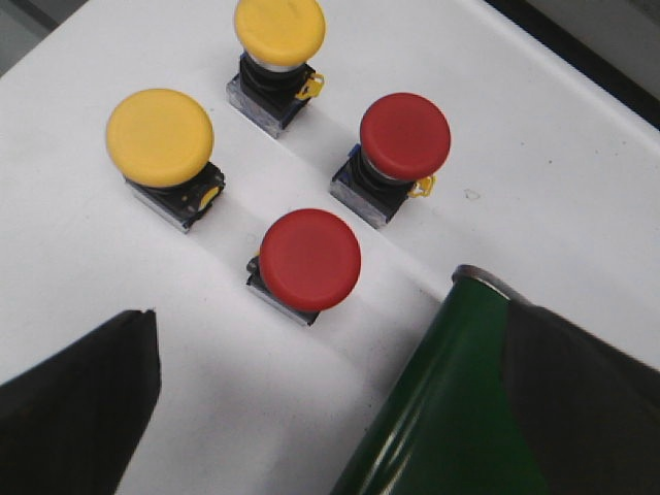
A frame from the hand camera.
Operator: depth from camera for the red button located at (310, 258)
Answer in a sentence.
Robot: The depth at the red button located at (310, 258) is 18.6 centimetres.
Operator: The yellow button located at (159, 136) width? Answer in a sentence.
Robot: To fit around the yellow button located at (159, 136), the fingers should spread 3.7 centimetres.
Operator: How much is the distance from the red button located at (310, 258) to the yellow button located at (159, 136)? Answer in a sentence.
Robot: The vector from the red button located at (310, 258) to the yellow button located at (159, 136) has a length of 7.2 centimetres.
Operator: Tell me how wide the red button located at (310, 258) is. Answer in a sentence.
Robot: The red button located at (310, 258) is approximately 3.8 centimetres in width.
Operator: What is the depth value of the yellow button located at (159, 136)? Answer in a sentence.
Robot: The range from the camera to the yellow button located at (159, 136) is 18.7 centimetres.
